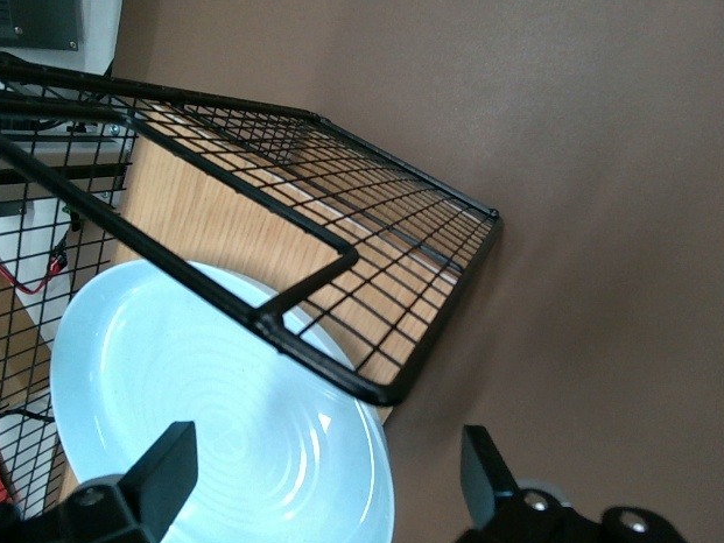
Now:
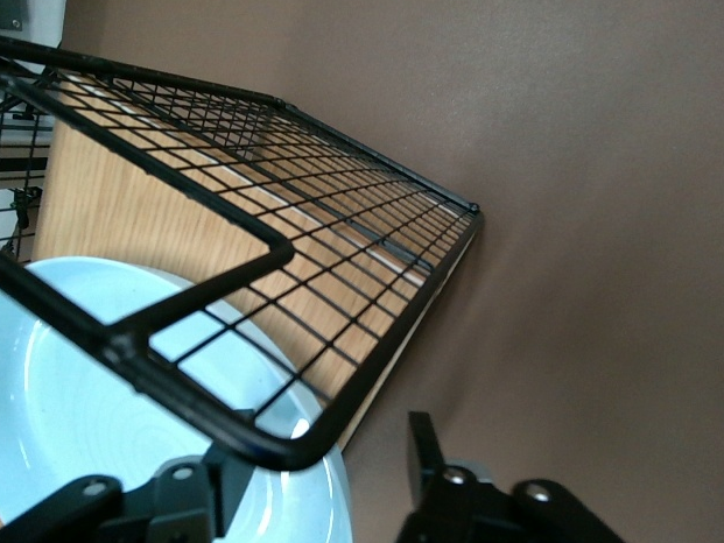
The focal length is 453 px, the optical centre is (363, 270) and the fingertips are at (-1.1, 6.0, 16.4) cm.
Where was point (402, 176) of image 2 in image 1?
[428, 185]
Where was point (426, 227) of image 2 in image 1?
[453, 233]
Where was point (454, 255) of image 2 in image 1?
[479, 258]
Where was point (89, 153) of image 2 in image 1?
[167, 169]
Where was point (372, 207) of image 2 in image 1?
[408, 216]
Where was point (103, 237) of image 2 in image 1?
[175, 241]
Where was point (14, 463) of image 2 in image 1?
[90, 436]
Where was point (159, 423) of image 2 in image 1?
[218, 402]
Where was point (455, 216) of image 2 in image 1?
[477, 221]
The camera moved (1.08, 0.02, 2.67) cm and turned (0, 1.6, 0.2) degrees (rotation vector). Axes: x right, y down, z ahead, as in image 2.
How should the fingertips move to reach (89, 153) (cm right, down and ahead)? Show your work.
Same point in image 1: (167, 169)
Lens distortion: small
Corrected for the turn = (167, 169) rotated by (0, -1.6, -0.2) degrees = (151, 168)
Shift in x = 151 − 89 = 62 px
Pixels from centre = 151 − 363 = -212 px
Depth = (focal length × move right − pixels from centre × move ahead) / shift = (453 × 1.08 − (-212) × 2.67) / 62 = (489.24 − (-566.04)) / 62 = 1055.28 / 62 = 17.0 cm
Right of the camera ≈ -10.4 cm
Down from the camera ≈ -4.5 cm
From the fingertips = (right, down, depth) − fingertips = (-10.4, -4.5, 17.0) − (-1.1, 6.0, 16.4) = (-9.3, -10.5, 0.6) cm
Would closing now pinch that exact spot? no
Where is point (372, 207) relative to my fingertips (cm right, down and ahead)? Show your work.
Same point in image 1: (408, 216)
Lens distortion: small
Corrected for the turn = (408, 216) rotated by (0, -1.6, -0.2) degrees = (395, 216)
Shift in x = 395 − 372 = 23 px
Pixels from centre = 395 − 363 = 32 px
Depth = (focal length × move right − pixels from centre × move ahead) / shift = (453 × 1.08 − 32 × 2.67) / 23 = (489.24 − 85.44) / 23 = 403.8 / 23 = 17.6 cm
Right of the camera = (x − centre x) × depth / focal length = (372 − 363) × 17.6 / 453 = 0.3 cm
Down from the camera = (y − centre y) × depth / focal length = (207 − 270) × 17.6 / 453 = -2.4 cm
From the fingertips = (right, down, depth) − fingertips = (0.3, -2.4, 17.6) − (-1.1, 6.0, 16.4) = (1.4, -8.4, 1.2) cm
Would closing now pinch that exact spot? no
